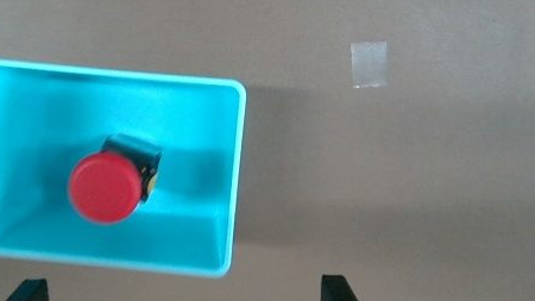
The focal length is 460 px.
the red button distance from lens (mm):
243
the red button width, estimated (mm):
39
